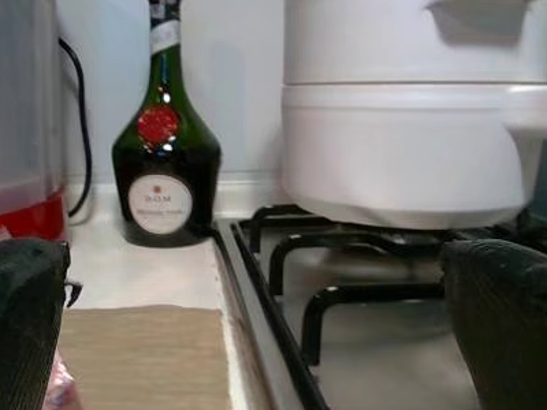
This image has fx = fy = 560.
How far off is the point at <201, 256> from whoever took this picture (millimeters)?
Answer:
461 mm.
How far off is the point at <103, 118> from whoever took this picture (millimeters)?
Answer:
559 mm.
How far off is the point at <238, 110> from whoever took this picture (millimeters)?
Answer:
584 mm.
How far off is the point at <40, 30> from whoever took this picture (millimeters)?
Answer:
411 mm.
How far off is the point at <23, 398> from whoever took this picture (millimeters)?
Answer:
74 mm.
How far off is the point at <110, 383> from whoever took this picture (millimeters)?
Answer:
249 mm.
